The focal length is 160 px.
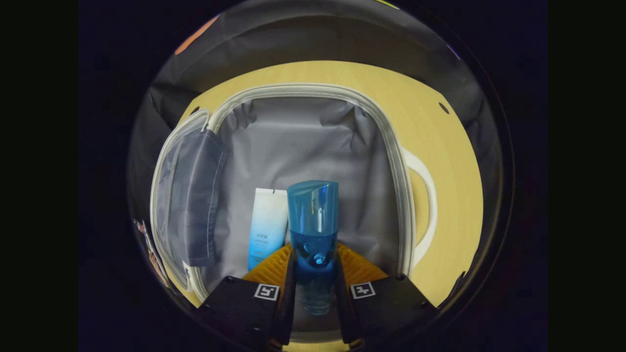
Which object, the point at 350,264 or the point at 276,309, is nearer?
the point at 276,309

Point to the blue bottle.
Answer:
(313, 220)

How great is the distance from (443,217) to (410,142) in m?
0.167

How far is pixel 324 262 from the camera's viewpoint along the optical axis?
0.109m

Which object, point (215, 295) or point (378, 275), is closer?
point (215, 295)

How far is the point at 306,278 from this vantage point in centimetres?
10.8

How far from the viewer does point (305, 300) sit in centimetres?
10.8

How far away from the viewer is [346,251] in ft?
0.407

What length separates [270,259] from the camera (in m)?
0.110

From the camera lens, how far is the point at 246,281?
0.072 meters

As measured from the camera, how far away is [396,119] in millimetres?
259

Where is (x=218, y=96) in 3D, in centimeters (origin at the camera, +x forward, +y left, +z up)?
(30.5, 23.8, 28.5)

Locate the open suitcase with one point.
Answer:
[382, 141]

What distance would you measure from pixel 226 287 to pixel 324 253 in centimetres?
7.4

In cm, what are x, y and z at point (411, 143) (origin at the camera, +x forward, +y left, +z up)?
(24.4, -18.9, 9.9)

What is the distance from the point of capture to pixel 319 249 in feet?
0.356

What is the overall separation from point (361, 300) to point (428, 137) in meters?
0.340

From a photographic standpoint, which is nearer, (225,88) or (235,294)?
(235,294)

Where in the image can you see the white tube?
(266, 227)

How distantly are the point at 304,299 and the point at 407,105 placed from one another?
0.432 metres
